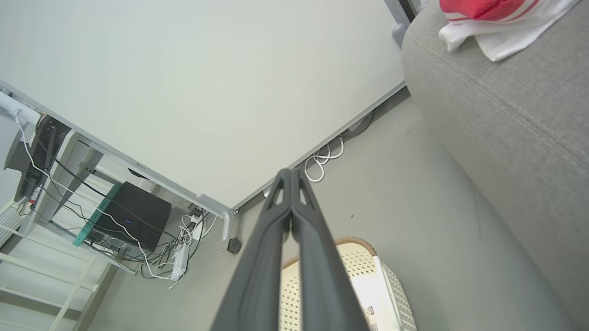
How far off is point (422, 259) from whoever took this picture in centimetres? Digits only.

47.2

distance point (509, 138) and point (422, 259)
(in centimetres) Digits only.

37.2

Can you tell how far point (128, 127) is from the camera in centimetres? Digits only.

75.8

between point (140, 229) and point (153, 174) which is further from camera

point (140, 229)

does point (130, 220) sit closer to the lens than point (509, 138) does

no

